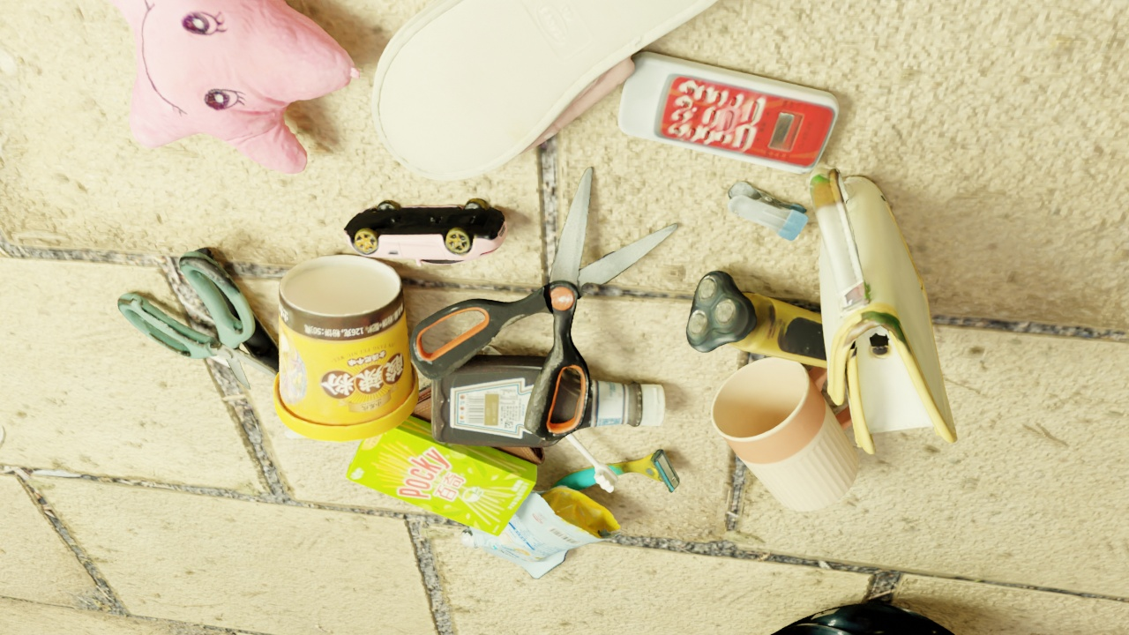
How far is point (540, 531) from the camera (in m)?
0.814
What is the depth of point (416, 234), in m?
0.585
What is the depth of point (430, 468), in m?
0.727
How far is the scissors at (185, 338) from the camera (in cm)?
69.6
